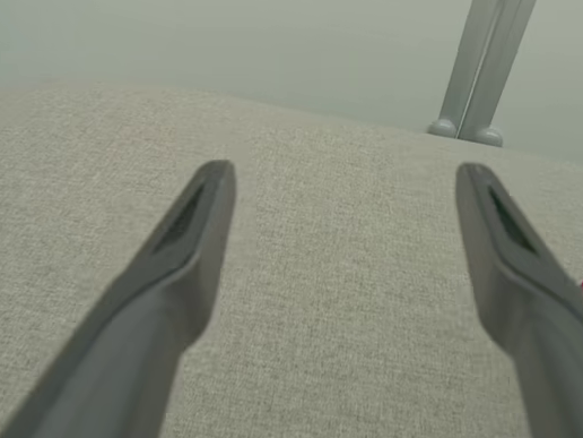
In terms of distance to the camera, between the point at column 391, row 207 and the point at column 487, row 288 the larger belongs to the point at column 391, row 207.
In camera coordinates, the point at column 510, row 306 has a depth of 0.082 meters.
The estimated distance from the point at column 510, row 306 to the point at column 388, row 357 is 0.180 meters.
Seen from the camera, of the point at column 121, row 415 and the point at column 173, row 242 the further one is the point at column 173, row 242.
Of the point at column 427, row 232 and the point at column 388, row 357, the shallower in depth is the point at column 388, row 357.
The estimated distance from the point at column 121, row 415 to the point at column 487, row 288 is 0.056 meters.
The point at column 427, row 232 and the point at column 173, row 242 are 0.259 meters apart.
